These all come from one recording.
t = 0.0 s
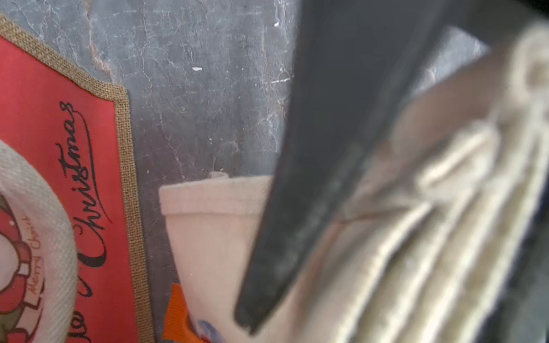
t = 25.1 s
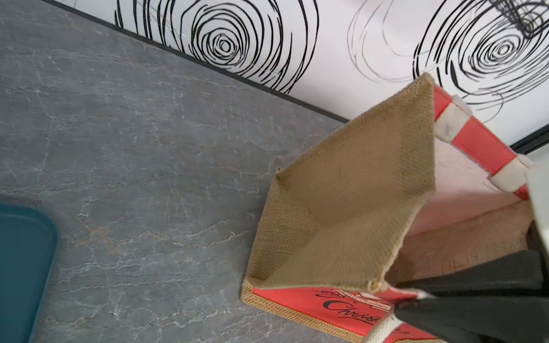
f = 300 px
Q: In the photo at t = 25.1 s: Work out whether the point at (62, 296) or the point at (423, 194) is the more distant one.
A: the point at (62, 296)
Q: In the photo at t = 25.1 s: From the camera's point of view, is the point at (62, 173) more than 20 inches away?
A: nope
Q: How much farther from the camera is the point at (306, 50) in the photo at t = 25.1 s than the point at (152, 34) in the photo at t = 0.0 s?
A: 10.0 inches
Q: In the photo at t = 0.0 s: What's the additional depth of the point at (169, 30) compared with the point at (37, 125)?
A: 3.5 inches
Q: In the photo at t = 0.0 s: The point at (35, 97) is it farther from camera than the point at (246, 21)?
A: nope
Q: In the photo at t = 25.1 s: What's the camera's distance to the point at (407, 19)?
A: 19.9 inches
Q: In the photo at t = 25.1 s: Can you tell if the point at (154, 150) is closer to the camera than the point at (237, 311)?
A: nope
